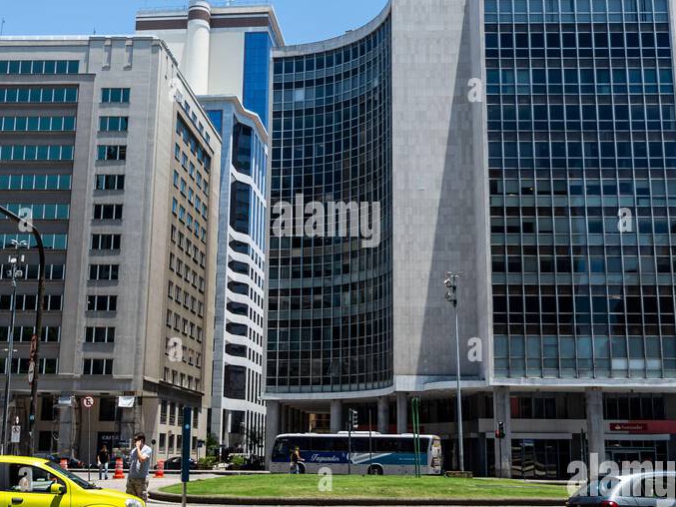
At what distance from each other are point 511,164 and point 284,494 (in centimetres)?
4865

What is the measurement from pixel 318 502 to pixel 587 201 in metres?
49.6

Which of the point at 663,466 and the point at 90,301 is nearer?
the point at 663,466

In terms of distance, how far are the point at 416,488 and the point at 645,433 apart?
43756mm

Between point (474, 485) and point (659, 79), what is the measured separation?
4967 cm

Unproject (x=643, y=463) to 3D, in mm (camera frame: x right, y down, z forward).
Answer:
(22239, 15312, 60634)

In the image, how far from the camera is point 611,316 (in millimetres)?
66233

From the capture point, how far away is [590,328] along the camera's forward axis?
216 ft

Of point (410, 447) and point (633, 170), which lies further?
point (633, 170)

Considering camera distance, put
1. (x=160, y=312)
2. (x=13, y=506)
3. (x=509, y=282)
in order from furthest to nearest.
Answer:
(x=160, y=312) → (x=509, y=282) → (x=13, y=506)

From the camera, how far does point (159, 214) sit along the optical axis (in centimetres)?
7928

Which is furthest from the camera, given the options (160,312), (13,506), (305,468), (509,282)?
(160,312)

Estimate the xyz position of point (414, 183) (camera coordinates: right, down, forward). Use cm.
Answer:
(704, -644, 7647)

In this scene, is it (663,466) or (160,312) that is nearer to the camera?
(663,466)

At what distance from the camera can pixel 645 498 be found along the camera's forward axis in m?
14.1

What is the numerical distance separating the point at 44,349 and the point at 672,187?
54891 millimetres

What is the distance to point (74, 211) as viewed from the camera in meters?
76.0

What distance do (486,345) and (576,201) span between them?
553 inches

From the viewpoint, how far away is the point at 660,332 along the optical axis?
65.9m

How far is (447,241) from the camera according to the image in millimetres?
74985

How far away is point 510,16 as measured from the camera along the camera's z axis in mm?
71804

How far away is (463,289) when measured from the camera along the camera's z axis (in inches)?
2896

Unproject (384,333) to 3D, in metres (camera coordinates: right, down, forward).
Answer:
(4.29, 7.37, 76.08)
